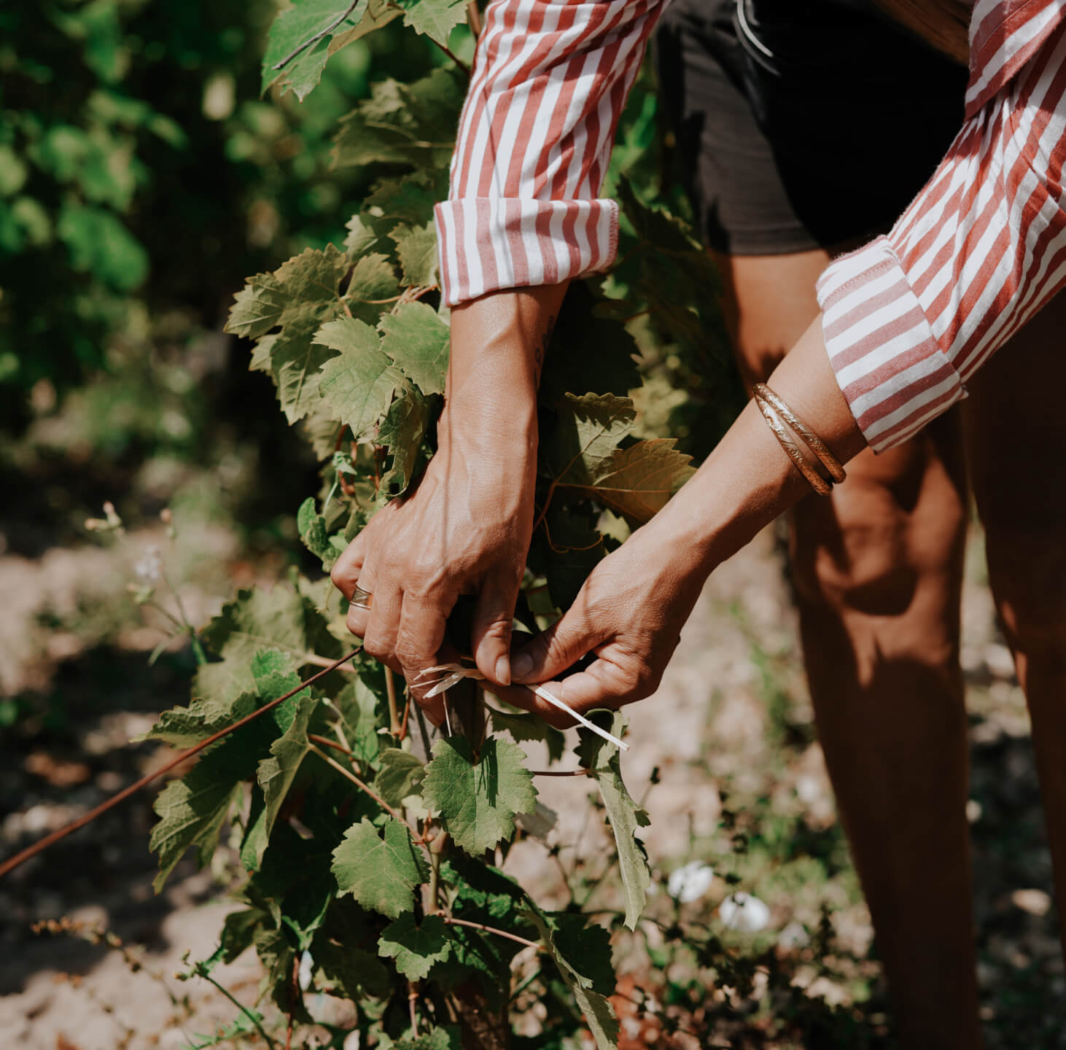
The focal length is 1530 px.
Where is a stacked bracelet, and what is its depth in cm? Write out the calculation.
Pixel: (805, 434)
Endpoints: (755, 385), (833, 484)
Apparent size = sqrt((833 - 755)**2 + (484 - 385)**2) = 126 px
Real size ~ 7.2 cm
Depth = focal length * real size / apparent size = 1530 * 7.2 / 126 = 87.4 cm
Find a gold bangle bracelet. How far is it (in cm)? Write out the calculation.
Pixel: (792, 449)
Endpoints: (756, 396), (826, 495)
Apparent size = sqrt((826 - 756)**2 + (495 - 396)**2) = 121 px
Real size ~ 6.9 cm
Depth = focal length * real size / apparent size = 1530 * 6.9 / 121 = 87.2 cm
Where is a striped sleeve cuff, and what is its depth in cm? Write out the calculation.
Pixel: (884, 345)
Endpoints: (851, 254), (913, 433)
Apparent size = sqrt((913 - 851)**2 + (433 - 254)**2) = 189 px
Real size ~ 10.6 cm
Depth = focal length * real size / apparent size = 1530 * 10.6 / 189 = 85.8 cm
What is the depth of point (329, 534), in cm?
101.7
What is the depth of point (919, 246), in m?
0.866
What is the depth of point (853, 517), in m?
1.108
